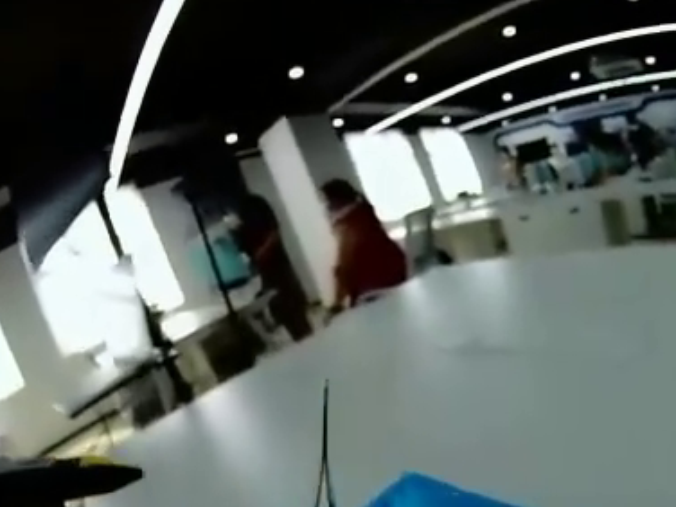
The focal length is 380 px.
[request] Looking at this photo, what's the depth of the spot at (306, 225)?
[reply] approx. 4.281 m
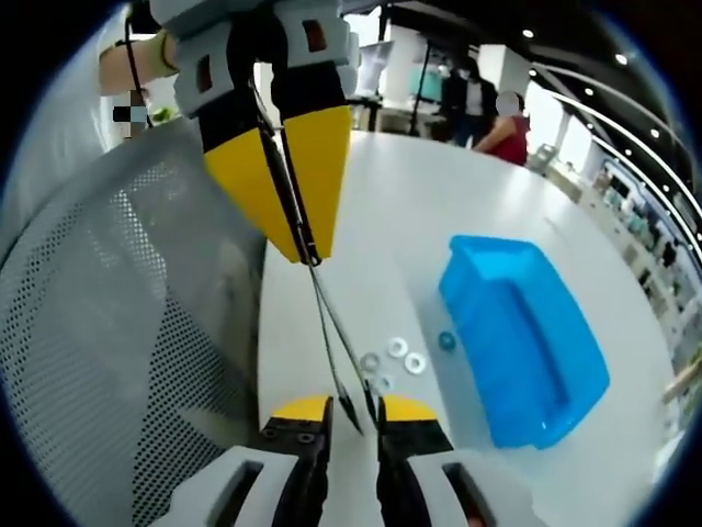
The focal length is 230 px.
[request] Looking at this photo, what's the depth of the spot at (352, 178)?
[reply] approx. 0.357 m
